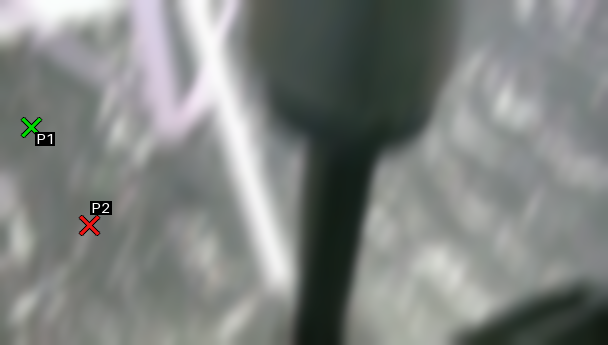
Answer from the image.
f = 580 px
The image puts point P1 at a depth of 0.464 m.
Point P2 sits 0.400 m from the camera.
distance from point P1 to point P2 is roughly 0.116 m
